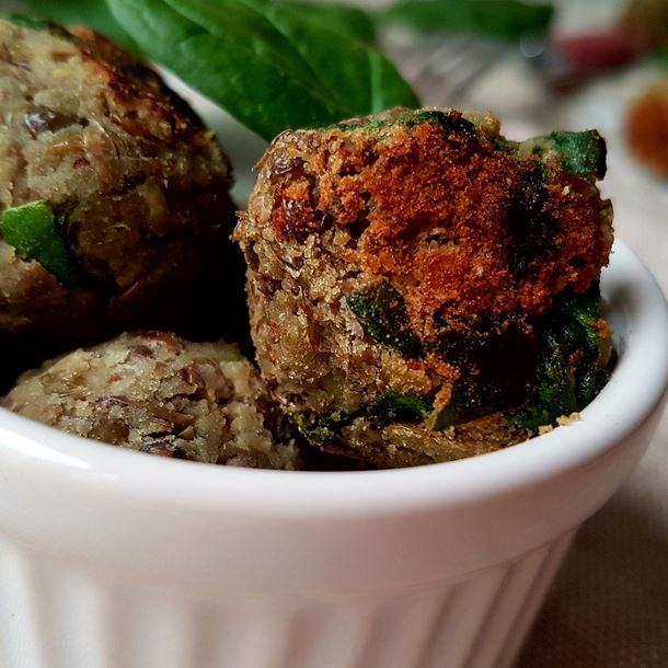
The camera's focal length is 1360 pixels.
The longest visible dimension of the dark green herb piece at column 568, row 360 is fifteen millimetres.
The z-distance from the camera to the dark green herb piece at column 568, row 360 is one hundred thirty-five millimetres.
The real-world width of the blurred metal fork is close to twenty-two millimetres.
